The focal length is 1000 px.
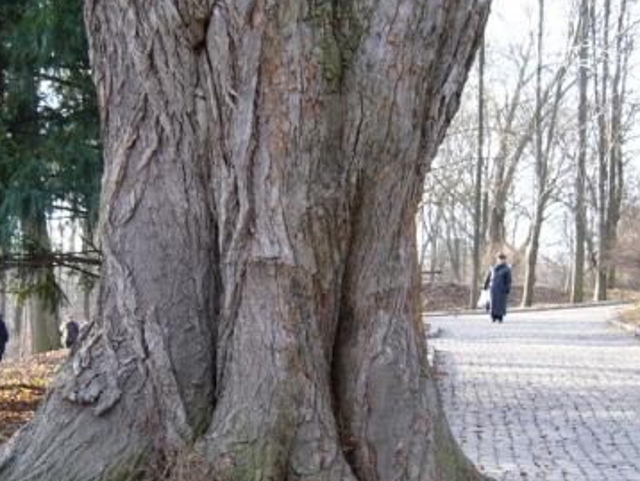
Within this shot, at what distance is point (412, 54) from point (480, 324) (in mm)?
21567

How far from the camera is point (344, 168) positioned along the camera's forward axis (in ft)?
16.0

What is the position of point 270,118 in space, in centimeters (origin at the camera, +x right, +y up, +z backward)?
(-23, 57, -471)

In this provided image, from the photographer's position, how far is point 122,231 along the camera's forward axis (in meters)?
4.93

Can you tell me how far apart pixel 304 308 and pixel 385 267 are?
506 mm

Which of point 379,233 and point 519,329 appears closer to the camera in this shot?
point 379,233

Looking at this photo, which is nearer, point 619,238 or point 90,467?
point 90,467

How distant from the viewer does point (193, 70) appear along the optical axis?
15.8 ft

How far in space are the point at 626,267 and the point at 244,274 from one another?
2087 cm

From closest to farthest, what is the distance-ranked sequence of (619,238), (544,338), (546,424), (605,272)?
1. (546,424)
2. (544,338)
3. (619,238)
4. (605,272)

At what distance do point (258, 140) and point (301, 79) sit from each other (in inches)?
14.1

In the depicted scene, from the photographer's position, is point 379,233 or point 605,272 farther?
point 605,272

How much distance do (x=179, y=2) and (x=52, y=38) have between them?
583 centimetres

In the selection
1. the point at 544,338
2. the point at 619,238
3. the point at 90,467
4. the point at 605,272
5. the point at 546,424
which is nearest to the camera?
the point at 90,467

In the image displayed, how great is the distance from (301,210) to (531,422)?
6.35 metres

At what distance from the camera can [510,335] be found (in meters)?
21.9

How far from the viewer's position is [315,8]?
4.88 m

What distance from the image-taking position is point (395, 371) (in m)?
5.04

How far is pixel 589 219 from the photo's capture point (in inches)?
1696

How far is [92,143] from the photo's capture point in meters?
10.3

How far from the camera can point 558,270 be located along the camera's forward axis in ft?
226

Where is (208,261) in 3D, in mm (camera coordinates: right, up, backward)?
(-553, -106, -4903)

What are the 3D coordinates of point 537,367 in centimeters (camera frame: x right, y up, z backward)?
(328, -193, -1541)
